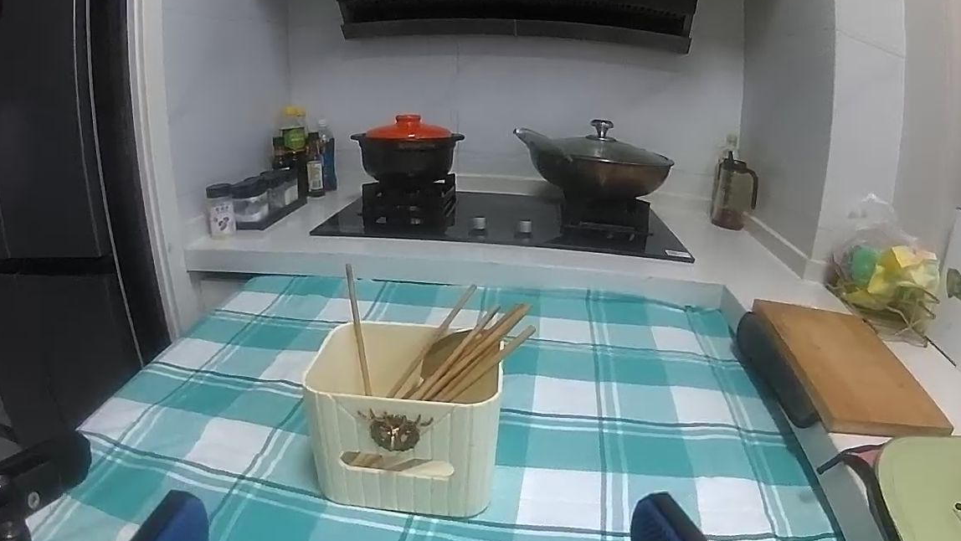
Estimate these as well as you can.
Operator: So how far is the pale chopstick located at (437, 338) from the red-lidded pot located at (405, 149)?
[a] 66.9 centimeters
[b] 213.7 centimeters
[c] 381.8 centimeters
[d] 119.6 centimeters
Robot: [a]
Operator: Estimate the red-lidded pot's real width, not how big it looks in the image.
[a] 12.0 centimeters
[b] 7.1 centimeters
[c] 20.1 centimeters
Robot: [c]
Operator: Along the viewing direction, how far away is the pale chopstick located at (437, 338)?
[a] 99.9 centimeters
[b] 48.8 centimeters
[c] 419.6 centimeters
[d] 204.8 centimeters
Robot: [b]
Operator: Which is more close to camera, the red-lidded pot or the wooden board?
[a] the wooden board
[b] the red-lidded pot
Robot: [a]
